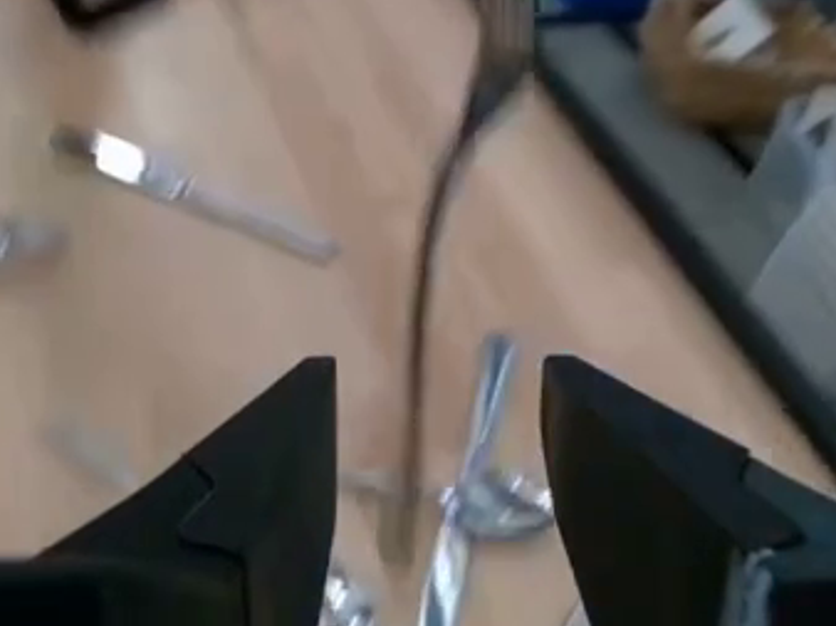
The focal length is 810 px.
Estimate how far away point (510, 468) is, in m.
0.459
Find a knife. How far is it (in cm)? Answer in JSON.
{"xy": [451, 557], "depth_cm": 41.9}
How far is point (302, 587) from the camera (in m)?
0.078
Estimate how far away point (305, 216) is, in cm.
56.2
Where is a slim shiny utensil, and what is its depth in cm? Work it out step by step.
Pixel: (92, 147)
Endpoints: (57, 130), (327, 261)
Size in pixels = √((327 − 57)² + (261 − 130)²) = 300 px
Physical size ≈ 21.8 cm
Distance from the camera = focal length × physical size / size in pixels = 810 × 21.8 / 300 = 58.9 cm
